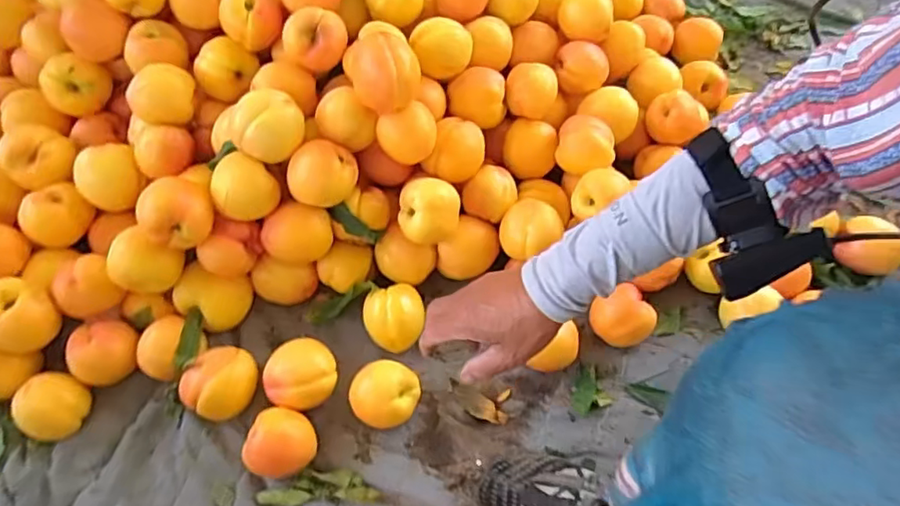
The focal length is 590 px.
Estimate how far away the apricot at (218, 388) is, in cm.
58.0
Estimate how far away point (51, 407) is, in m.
0.542
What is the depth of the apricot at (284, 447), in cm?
55.4
